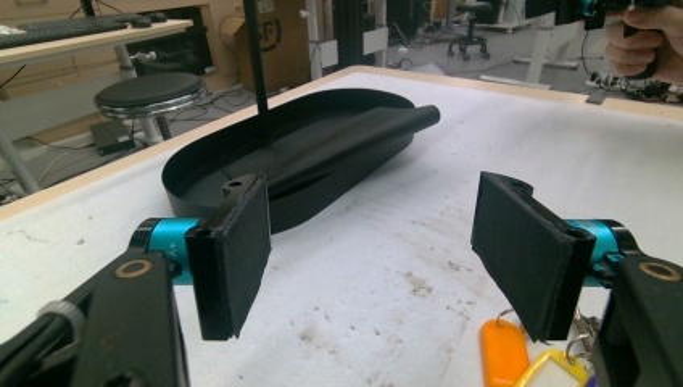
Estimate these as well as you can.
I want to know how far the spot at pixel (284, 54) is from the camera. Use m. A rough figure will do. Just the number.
2.5
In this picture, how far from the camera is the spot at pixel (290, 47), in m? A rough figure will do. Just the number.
2.5
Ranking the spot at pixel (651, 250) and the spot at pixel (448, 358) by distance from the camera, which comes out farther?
spot at pixel (651, 250)
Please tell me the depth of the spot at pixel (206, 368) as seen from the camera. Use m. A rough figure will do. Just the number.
0.2
